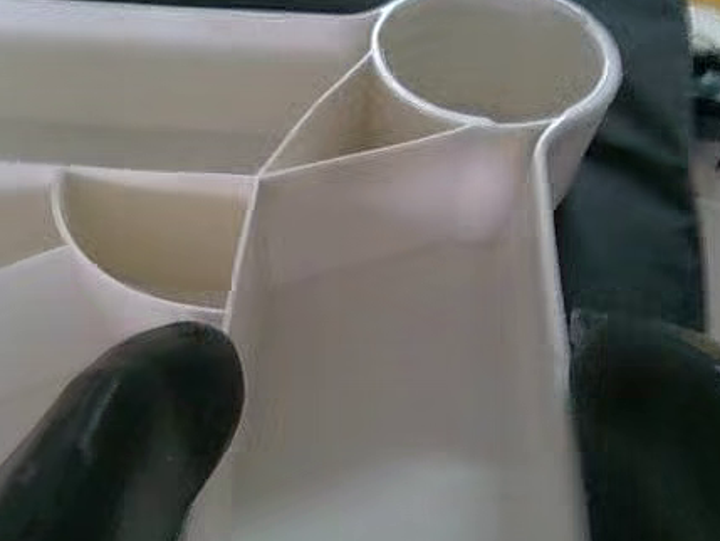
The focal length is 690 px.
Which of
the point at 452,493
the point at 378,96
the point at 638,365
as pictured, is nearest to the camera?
the point at 638,365

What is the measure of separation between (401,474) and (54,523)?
91 mm

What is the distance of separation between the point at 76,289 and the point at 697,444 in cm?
12.5

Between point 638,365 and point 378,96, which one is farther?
point 378,96

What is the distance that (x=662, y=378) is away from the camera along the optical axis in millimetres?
77

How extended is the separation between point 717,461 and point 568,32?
0.159 meters

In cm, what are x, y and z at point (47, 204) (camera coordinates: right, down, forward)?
(-7.1, -1.5, 15.5)

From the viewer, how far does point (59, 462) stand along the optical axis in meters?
0.060

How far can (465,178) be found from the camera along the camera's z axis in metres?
0.163

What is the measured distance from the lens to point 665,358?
0.258 feet

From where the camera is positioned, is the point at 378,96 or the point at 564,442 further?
the point at 378,96

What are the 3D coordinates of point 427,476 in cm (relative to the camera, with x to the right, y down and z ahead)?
(1.4, 4.2, 13.7)

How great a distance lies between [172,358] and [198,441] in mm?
13

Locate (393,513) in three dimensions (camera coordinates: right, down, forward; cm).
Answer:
(0.7, 4.9, 13.4)

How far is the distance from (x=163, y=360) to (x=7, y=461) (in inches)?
0.86

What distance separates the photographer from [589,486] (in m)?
0.088

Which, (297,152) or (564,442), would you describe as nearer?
(564,442)

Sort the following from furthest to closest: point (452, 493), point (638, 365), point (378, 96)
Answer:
point (378, 96) → point (452, 493) → point (638, 365)

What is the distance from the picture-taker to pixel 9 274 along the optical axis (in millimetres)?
150

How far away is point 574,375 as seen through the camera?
9.2cm

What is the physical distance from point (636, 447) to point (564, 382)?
21 mm

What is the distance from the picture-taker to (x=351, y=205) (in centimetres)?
16.2

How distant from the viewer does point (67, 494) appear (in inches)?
2.30
